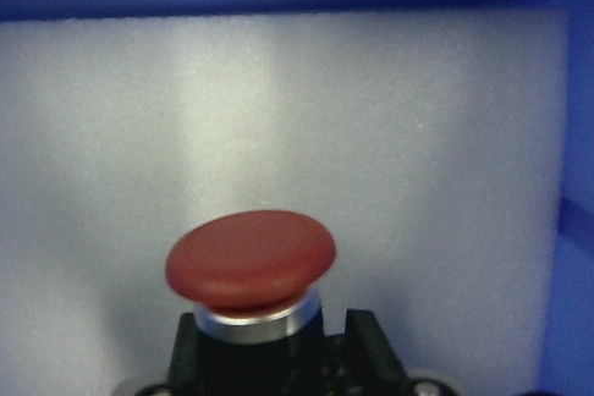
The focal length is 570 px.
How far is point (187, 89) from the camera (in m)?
0.152
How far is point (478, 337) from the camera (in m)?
0.168
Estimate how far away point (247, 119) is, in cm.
15.3
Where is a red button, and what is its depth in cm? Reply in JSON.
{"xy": [249, 263], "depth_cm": 13.0}
